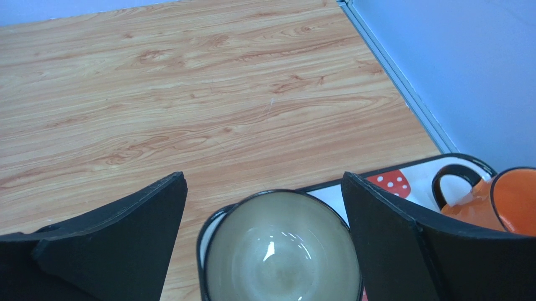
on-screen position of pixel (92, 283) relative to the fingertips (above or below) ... below
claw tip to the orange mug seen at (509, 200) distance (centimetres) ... 24.7
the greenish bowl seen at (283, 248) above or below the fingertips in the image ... below
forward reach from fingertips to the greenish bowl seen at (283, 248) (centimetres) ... 1.1
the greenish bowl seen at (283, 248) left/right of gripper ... right
